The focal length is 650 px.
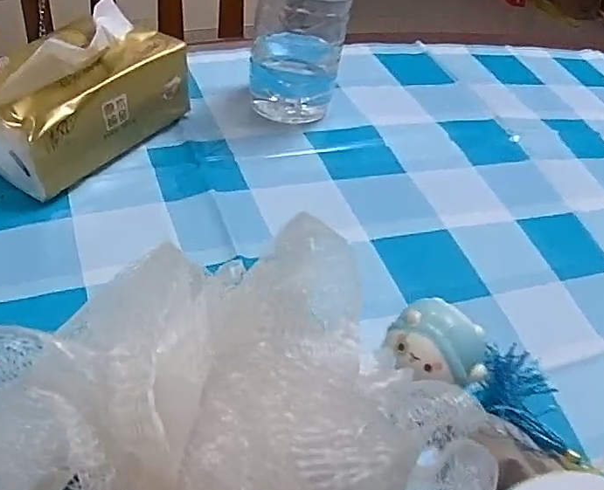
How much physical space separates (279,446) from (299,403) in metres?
0.011

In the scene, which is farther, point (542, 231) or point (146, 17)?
point (146, 17)

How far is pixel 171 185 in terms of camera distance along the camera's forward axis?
39.7cm

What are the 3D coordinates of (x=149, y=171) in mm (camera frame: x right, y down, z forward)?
(-95, -48, 405)

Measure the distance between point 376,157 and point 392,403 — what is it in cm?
32.9

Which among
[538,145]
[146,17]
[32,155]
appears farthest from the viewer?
[146,17]

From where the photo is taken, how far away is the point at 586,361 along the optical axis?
13.54 inches

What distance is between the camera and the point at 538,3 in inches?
120.01

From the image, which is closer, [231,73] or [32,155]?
[32,155]

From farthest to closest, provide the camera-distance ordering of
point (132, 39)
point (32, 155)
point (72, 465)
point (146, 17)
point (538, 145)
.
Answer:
point (146, 17), point (538, 145), point (132, 39), point (32, 155), point (72, 465)

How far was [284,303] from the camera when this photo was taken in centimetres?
14.6

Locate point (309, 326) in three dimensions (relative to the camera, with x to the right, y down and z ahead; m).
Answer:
(0.002, 0.018, 0.142)

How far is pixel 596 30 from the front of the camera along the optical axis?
300.2 centimetres

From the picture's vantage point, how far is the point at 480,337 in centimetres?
29.2

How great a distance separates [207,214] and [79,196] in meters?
0.080

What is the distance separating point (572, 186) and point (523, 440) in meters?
0.264

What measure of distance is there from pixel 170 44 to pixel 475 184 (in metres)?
0.227

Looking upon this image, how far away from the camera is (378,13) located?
2594 millimetres

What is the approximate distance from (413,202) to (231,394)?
0.311 metres

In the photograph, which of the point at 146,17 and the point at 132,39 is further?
the point at 146,17

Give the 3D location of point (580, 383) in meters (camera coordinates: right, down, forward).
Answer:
(0.156, 0.071, 0.332)

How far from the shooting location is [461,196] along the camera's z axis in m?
0.434

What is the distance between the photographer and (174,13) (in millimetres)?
817
